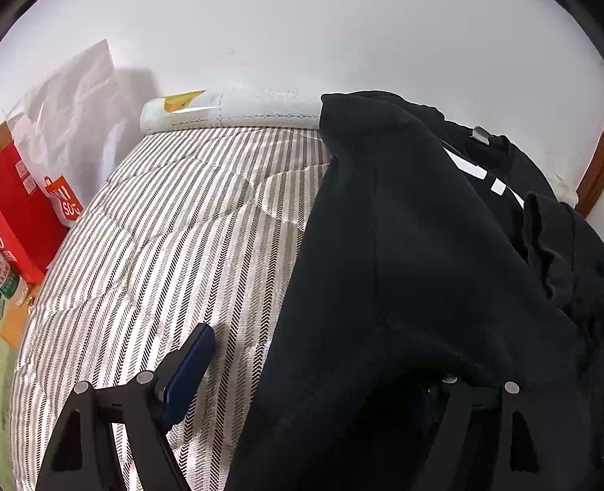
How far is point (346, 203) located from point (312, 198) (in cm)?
5.5

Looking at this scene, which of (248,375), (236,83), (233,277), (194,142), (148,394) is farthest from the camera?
(236,83)

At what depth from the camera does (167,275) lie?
0.134 meters

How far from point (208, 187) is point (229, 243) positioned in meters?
0.067

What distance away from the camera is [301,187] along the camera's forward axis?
7.82 inches

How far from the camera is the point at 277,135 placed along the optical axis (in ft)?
0.844

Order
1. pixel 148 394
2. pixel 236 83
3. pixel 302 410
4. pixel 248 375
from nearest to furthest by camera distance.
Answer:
pixel 148 394 < pixel 302 410 < pixel 248 375 < pixel 236 83

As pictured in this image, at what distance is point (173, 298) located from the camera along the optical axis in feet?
0.408

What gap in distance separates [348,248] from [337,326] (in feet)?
0.132

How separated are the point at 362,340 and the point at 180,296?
100mm

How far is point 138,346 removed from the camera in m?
0.103

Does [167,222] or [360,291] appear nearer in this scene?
[360,291]

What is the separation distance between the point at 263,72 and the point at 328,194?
244mm

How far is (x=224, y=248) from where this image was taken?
15.1 cm

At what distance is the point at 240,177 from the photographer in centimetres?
20.1

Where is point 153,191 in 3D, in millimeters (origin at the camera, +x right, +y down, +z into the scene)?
(-129, -49, 184)

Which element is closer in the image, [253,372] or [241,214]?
[253,372]

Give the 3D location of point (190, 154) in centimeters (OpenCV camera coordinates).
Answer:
(-11.4, -9.6, 22.5)

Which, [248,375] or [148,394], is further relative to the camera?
[248,375]

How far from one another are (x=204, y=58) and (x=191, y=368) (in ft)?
1.174

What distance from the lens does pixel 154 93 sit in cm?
27.0

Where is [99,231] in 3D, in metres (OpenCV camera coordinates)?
(-0.164, -0.014, 0.152)

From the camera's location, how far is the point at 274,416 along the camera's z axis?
0.079 m
